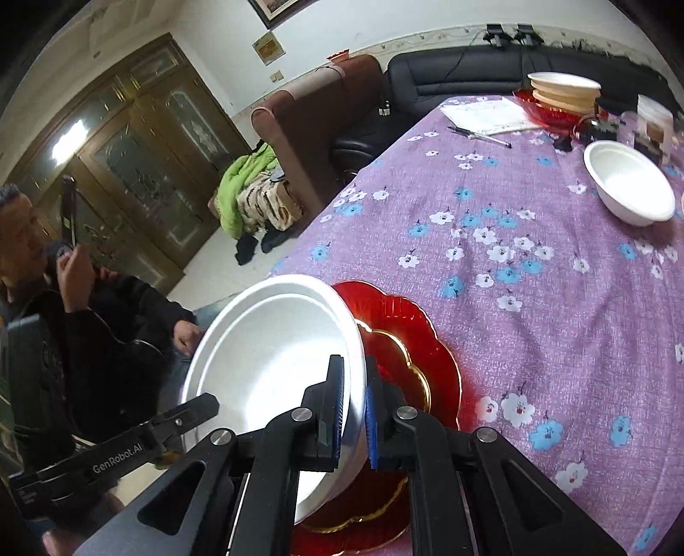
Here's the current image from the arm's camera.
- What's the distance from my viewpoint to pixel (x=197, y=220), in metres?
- 2.63 metres
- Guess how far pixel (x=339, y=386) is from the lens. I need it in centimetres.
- 10 centimetres
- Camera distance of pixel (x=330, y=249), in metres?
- 0.30 metres
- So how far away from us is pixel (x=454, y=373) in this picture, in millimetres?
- 134 millimetres
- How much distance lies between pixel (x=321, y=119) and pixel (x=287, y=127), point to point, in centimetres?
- 22 centimetres
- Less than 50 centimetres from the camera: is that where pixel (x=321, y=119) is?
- no
